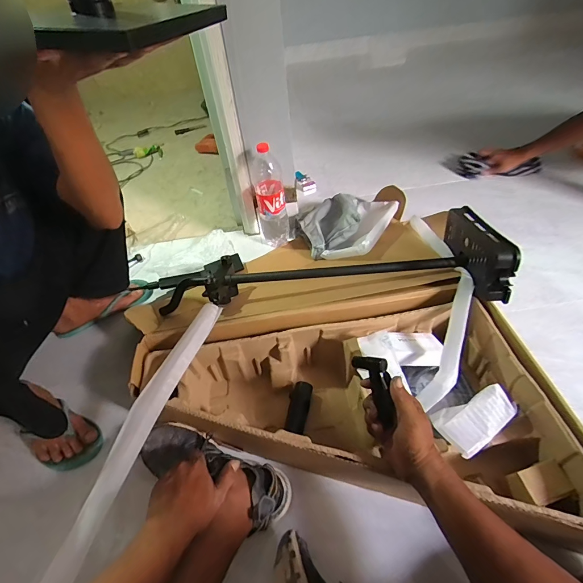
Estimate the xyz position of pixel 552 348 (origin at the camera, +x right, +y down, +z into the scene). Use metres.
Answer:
(0.628, 0.138, 0.829)

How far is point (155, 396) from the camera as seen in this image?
618 millimetres

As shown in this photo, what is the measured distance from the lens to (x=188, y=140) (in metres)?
1.805

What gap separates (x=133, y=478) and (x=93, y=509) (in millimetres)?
92

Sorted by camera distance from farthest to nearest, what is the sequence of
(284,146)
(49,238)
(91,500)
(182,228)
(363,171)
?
(363,171)
(182,228)
(284,146)
(49,238)
(91,500)

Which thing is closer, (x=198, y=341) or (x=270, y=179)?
(x=198, y=341)

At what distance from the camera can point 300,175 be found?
132.6 centimetres

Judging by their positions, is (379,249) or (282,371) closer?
(282,371)

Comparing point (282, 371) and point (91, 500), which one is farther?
point (282, 371)

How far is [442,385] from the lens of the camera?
2.024 ft

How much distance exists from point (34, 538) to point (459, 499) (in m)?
0.725

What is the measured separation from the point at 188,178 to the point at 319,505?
1398mm

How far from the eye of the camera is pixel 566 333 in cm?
86.5

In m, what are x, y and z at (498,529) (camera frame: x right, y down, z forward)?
(0.246, 0.283, 0.408)

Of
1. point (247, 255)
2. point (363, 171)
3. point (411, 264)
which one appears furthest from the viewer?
point (363, 171)

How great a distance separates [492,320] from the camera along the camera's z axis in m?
0.704

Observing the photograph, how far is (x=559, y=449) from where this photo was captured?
22.39 inches

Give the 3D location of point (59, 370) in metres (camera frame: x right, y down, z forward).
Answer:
(-0.578, 0.196, 0.857)

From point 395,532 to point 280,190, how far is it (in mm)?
842

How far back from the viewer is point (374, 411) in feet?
1.770

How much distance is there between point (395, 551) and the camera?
0.584 metres

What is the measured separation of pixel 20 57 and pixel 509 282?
94.3cm

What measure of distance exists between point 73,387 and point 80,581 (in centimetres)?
41.3
